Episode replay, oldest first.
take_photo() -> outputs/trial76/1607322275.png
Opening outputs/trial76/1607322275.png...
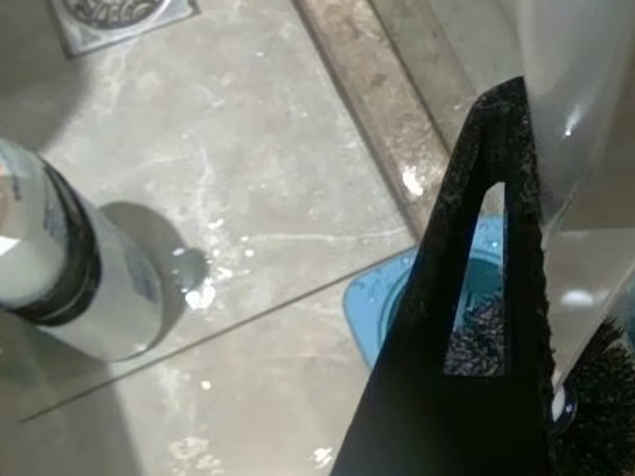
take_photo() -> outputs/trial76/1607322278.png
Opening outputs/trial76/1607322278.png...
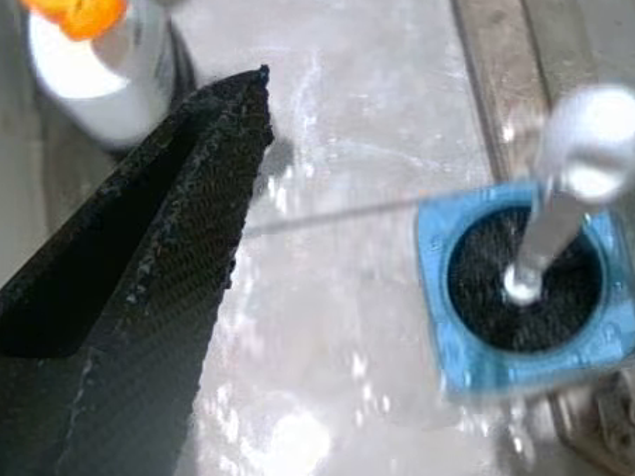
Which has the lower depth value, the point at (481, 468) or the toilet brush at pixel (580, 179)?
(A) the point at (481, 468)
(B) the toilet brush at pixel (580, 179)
B
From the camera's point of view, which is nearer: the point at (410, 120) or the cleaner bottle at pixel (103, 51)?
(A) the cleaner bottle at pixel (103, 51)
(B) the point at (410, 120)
A
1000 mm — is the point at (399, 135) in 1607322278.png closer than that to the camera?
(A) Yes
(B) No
A
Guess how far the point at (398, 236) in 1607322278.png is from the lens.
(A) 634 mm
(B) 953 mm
A
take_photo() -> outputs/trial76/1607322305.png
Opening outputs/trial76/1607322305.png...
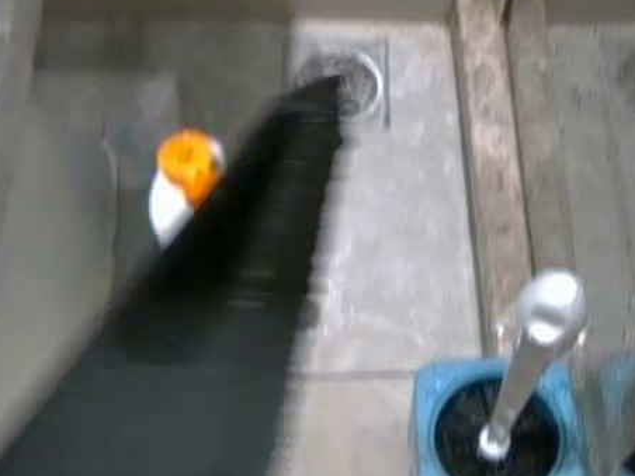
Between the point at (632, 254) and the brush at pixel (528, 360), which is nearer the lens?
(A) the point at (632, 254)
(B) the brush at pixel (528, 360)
B
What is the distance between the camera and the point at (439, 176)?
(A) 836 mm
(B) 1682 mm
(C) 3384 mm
A
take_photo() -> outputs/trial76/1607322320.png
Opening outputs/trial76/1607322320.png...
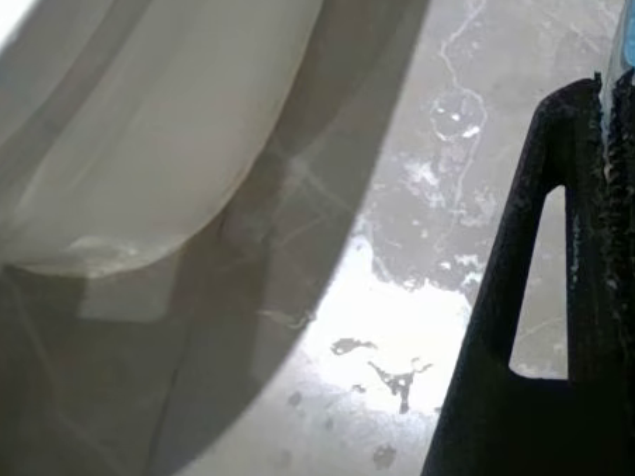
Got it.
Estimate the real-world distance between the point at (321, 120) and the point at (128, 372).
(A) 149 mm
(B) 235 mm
B
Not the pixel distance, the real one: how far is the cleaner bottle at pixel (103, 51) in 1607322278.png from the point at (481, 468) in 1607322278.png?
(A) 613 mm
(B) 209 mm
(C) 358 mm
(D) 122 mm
C
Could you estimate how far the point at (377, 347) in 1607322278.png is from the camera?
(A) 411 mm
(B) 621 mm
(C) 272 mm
B
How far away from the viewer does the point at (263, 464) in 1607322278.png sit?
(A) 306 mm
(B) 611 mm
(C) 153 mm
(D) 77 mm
B
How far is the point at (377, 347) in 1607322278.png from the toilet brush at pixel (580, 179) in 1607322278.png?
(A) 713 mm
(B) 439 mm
B
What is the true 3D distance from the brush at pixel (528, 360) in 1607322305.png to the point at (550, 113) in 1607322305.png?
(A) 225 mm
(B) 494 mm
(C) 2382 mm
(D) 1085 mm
B
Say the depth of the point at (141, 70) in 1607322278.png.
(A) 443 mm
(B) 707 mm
A
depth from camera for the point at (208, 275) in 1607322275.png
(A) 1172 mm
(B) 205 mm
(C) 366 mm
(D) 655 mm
D
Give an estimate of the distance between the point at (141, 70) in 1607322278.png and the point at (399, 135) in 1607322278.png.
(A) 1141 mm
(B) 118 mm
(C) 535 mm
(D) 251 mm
D
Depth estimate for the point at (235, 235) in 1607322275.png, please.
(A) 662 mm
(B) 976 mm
A
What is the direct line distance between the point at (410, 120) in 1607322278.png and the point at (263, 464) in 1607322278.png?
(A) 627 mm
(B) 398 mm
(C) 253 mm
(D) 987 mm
C
